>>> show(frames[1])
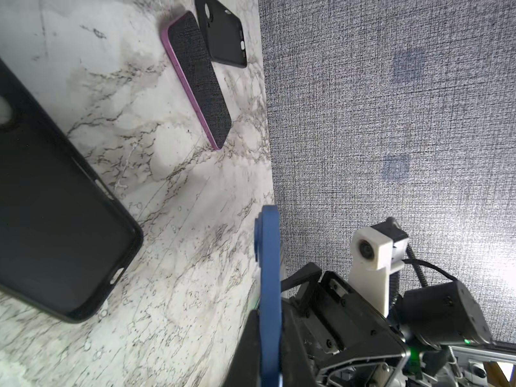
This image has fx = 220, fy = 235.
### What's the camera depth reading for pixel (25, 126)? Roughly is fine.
12 cm

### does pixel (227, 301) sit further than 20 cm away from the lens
yes

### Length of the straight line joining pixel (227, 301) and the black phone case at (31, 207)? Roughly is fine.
28 cm

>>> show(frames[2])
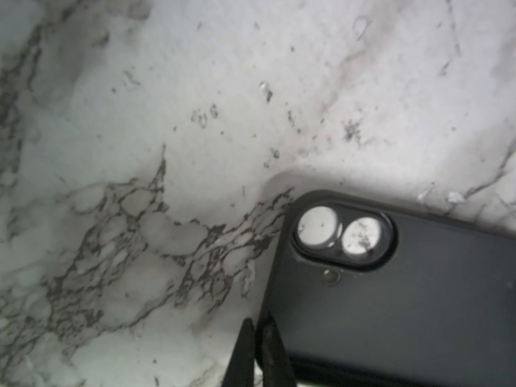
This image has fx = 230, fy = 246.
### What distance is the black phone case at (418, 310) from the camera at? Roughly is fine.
10 cm

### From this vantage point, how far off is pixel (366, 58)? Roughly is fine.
8 cm

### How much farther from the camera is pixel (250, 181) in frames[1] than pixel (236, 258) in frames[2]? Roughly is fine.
37 cm

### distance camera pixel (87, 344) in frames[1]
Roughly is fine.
16 cm

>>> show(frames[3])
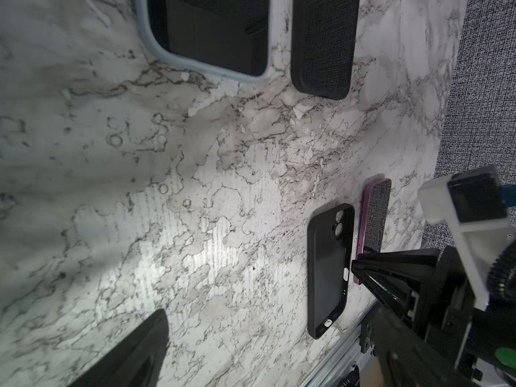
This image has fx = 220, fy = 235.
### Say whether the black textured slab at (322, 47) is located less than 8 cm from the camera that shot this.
no

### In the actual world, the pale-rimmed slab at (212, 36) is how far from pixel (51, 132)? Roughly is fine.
8 cm

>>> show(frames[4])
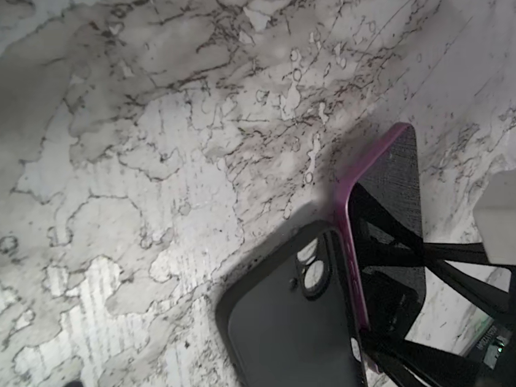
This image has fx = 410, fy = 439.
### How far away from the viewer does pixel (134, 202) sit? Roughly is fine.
14 cm

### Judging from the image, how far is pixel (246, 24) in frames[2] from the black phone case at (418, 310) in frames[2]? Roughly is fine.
12 cm

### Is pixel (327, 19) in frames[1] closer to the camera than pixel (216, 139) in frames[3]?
no

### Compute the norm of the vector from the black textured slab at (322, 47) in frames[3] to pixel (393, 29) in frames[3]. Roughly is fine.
16 cm

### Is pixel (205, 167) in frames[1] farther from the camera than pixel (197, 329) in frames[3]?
yes

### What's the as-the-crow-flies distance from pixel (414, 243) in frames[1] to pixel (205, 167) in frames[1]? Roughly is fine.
63 cm

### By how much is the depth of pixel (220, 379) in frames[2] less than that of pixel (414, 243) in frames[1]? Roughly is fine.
51 cm

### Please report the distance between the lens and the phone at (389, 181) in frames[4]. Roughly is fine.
23 cm

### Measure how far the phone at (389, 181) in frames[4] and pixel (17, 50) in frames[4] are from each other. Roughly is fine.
19 cm

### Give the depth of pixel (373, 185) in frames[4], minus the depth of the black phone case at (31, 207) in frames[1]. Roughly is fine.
9 cm

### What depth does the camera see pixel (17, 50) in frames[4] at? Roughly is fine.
11 cm

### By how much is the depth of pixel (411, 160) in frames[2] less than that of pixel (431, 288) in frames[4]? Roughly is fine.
24 cm

